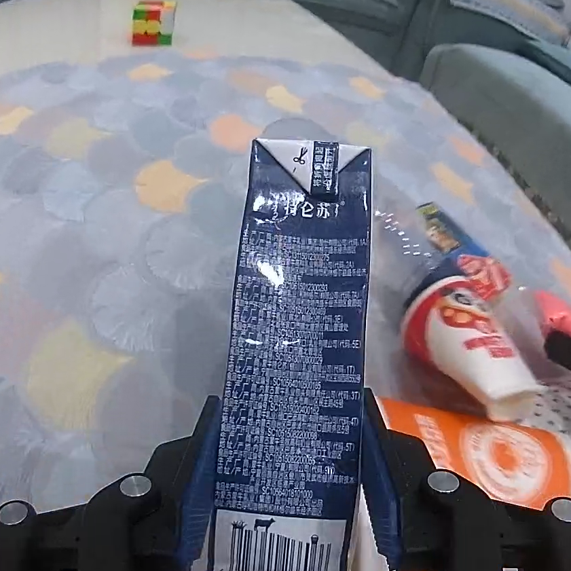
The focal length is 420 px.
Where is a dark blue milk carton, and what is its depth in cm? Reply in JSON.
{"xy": [292, 387], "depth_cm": 10.7}
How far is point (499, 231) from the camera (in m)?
0.341
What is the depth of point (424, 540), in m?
0.064
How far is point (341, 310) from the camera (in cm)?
11.0
